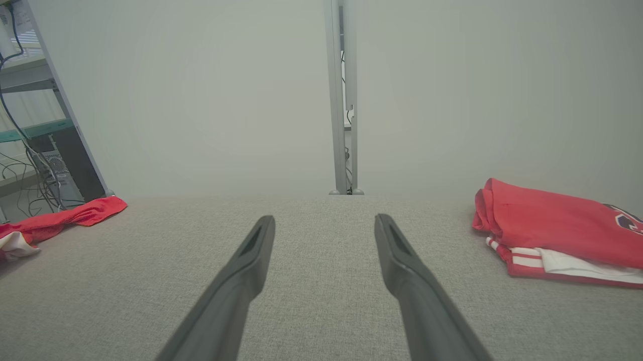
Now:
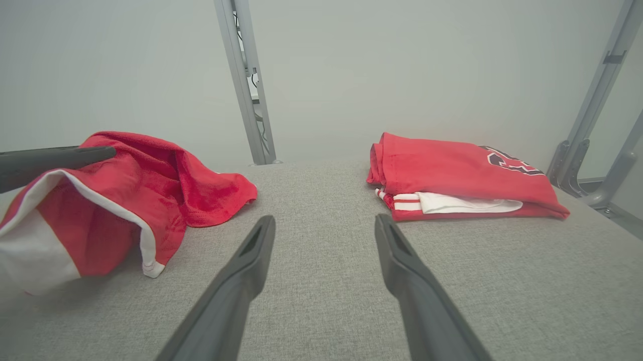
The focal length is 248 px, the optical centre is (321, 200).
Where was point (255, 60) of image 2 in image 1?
[354, 100]
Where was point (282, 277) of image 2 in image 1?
[398, 313]
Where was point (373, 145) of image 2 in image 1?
[481, 191]
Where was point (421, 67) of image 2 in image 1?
[523, 110]
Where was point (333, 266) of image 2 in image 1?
hidden
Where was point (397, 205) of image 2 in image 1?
[515, 259]
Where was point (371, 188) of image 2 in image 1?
[479, 235]
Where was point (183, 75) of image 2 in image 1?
[289, 109]
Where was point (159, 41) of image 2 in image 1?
[275, 80]
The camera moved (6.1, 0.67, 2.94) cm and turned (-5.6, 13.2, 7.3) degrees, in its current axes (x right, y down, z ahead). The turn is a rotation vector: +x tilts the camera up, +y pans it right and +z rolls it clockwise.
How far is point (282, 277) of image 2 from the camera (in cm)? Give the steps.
Same point in image 1: (398, 313)
Lens distortion: small
Without the rotation = (398, 313) rotated by (5.6, -13.2, -7.3) degrees = (348, 274)
Disparity in x = 348 - 282 = 66 px
Pixels from centre = 348 - 321 = 27 px
Depth = (focal length * move right - pixels from centre * move ahead) / disparity = (248 * 6.1 - 27 * 2.94) / 66 = (1512.8 - 79.38) / 66 = 1433.42 / 66 = 21.7 cm
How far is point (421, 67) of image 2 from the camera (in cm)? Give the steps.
Same point in image 1: (523, 110)
Lens distortion: too large to triangulate
Depth: about 65.5 cm
